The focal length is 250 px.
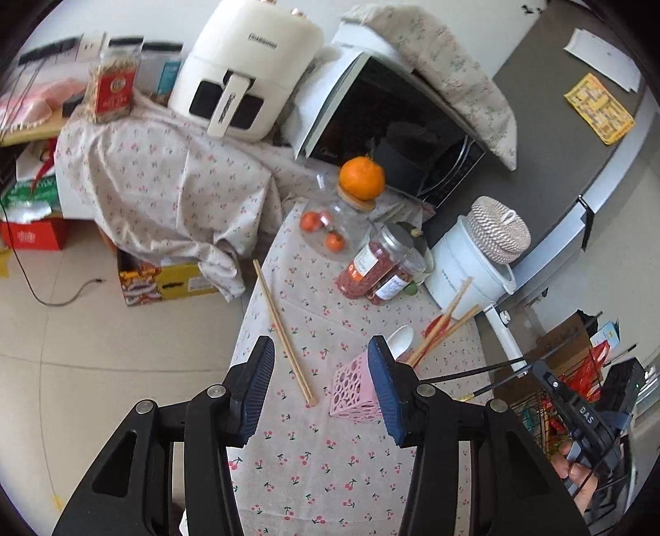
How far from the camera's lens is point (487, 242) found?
0.445 meters

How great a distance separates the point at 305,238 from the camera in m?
0.494

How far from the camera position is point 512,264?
2.067 ft

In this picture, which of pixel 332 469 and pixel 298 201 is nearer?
pixel 332 469

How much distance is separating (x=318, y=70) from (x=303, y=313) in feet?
1.577

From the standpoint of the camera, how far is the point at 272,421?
0.265 metres

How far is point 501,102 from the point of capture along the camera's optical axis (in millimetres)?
380

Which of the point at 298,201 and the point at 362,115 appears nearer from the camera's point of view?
the point at 362,115

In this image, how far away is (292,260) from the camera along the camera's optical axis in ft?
1.452

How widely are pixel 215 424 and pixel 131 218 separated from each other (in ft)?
1.682

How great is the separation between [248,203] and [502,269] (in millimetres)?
623

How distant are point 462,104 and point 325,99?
304 mm

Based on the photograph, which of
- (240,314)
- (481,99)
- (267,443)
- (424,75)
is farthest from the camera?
(240,314)

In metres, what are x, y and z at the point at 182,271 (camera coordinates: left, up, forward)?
(0.330, 0.016, 0.530)

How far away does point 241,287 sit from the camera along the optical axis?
619mm

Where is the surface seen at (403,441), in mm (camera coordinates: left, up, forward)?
(-25, -50, 63)

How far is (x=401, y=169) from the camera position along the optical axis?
0.551 metres
